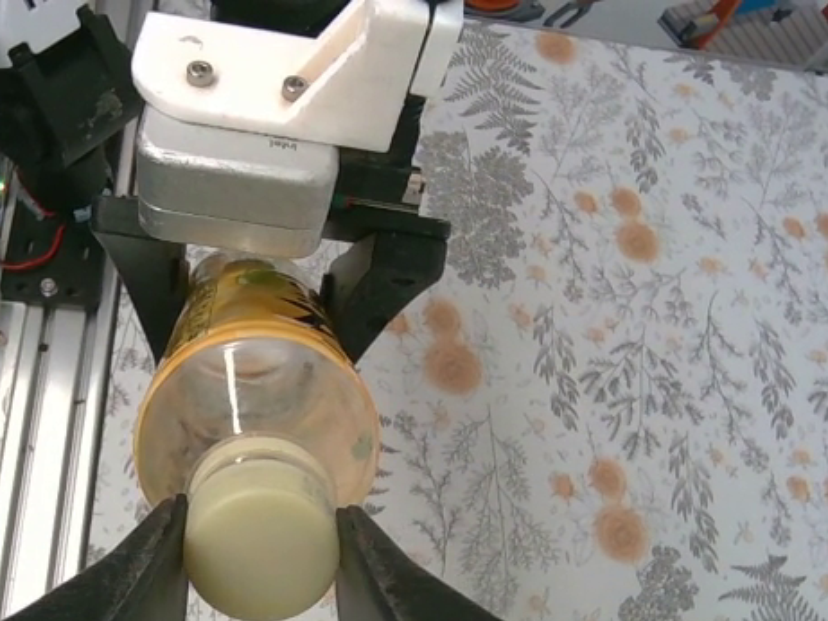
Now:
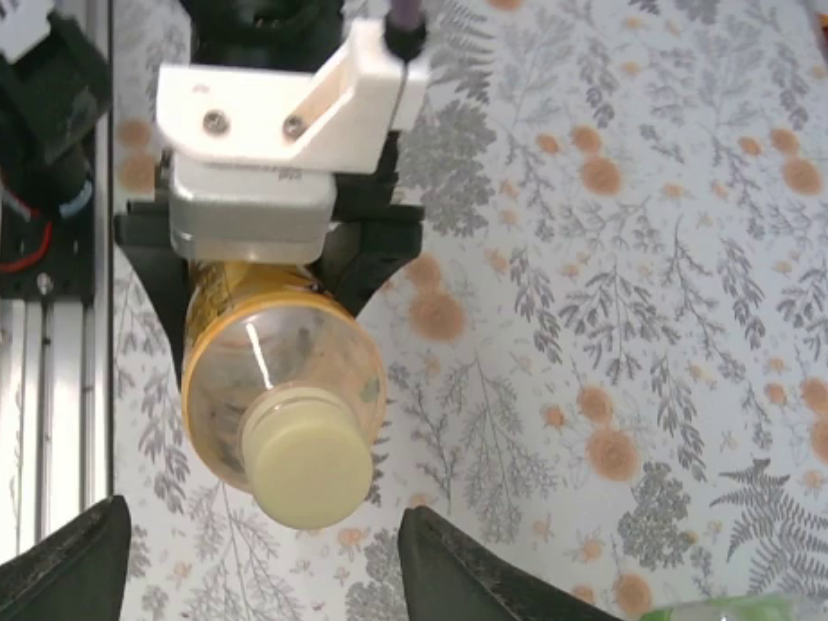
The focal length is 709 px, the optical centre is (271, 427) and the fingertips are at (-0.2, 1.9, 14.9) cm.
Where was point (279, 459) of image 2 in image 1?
[224, 527]
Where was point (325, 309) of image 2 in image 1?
[316, 347]
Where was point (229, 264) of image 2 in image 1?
[221, 282]
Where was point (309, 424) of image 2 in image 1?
[266, 492]
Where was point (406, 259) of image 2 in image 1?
[425, 283]
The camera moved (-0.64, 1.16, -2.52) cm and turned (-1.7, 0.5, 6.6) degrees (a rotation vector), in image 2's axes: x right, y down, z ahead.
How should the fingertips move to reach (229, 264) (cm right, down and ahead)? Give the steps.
In image 1: (221, 282)
Lens distortion: small
With the camera's turn undone = (221, 282) rotated by (1.7, -0.5, -6.6) degrees = (197, 267)
Parallax in x = 197 - 229 = -32 px
Pixels from centre = 197 - 271 = -74 px
Depth = (focal length * move right - pixels from centre * move ahead) / parallax = (709 * (-0.64) - (-74) * (-2.52)) / (-32) = (-453.76 - 186.48) / (-32) = -640.24 / (-32) = 20.0 cm
Right of the camera = (x - centre x) * depth / focal length = (229 - 271) * 20.0 / 709 = -1.2 cm
Down from the camera = (y - centre y) * depth / focal length = (264 - 427) * 20.0 / 709 = -4.6 cm
Offset = (right, down, depth) - fingertips = (-1.2, -4.6, 20.0) - (-0.2, 1.9, 14.9) = (-1.0, -6.5, 5.1) cm
Between the fingers? no
